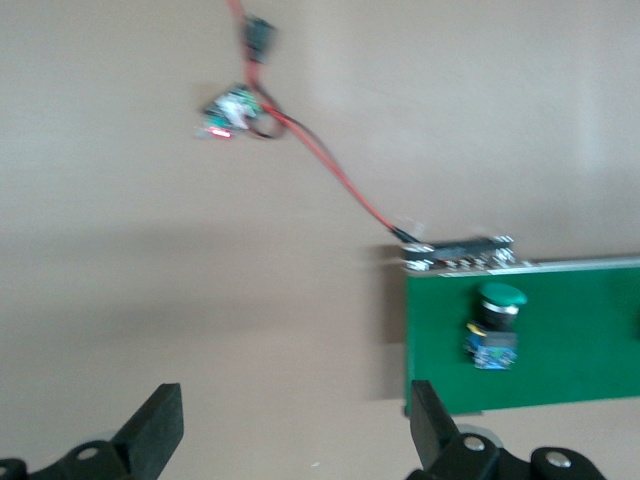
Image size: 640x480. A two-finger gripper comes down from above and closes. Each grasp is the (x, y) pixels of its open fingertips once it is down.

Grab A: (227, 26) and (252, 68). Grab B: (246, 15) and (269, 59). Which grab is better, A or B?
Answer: B

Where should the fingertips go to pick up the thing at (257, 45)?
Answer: [[252, 60], [266, 15]]

